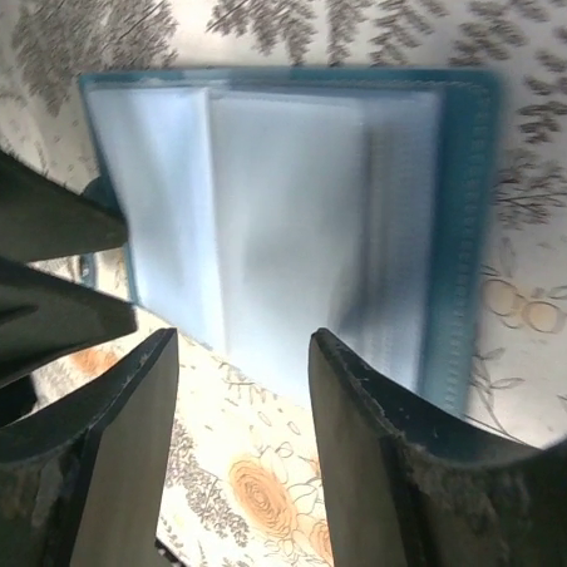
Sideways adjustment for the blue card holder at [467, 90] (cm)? From here, 5.1 centimeters to the right.
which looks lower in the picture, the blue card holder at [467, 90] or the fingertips The fingertips are lower in the picture.
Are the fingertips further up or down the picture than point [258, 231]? The fingertips are further down in the picture.
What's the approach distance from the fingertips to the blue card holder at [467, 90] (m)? Approx. 0.028 meters.
